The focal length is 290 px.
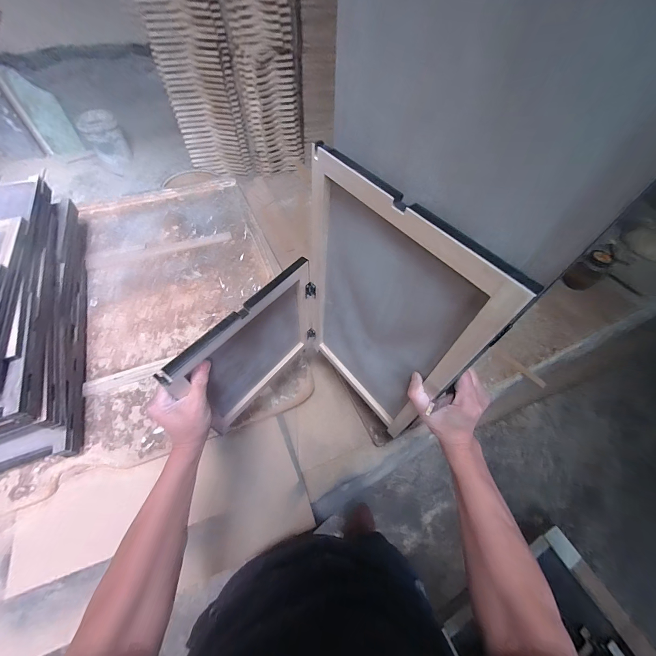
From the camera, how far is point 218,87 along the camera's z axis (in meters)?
2.204

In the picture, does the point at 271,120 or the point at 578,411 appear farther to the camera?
the point at 271,120

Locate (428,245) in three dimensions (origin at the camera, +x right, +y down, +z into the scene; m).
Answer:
(0.106, -0.087, 0.305)

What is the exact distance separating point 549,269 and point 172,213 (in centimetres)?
117.2

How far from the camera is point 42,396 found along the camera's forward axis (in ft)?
1.771

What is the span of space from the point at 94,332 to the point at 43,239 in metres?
0.249

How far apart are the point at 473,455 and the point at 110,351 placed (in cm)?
86.6

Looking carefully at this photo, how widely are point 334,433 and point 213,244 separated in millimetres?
740

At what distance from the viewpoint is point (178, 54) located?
2.002 metres

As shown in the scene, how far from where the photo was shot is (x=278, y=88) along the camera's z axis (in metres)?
1.930

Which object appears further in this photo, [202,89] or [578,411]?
[202,89]

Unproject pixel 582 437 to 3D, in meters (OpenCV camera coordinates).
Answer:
(1.175, 0.503, 1.341)

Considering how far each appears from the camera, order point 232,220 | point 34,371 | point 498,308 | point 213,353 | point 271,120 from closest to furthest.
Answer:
1. point 498,308
2. point 213,353
3. point 34,371
4. point 232,220
5. point 271,120

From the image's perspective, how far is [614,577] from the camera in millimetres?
1025

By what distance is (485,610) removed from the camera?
33.9 cm

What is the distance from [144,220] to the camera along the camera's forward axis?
1.037 metres

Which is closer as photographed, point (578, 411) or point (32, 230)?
point (32, 230)

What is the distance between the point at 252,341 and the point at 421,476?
1.166 m

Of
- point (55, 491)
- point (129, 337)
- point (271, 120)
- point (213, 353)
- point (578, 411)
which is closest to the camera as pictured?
point (213, 353)

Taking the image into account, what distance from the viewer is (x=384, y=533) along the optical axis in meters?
1.169

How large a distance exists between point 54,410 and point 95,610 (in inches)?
16.30

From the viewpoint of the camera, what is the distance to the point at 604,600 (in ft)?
3.112

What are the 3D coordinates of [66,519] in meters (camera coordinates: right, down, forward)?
(-0.539, 0.395, 0.601)
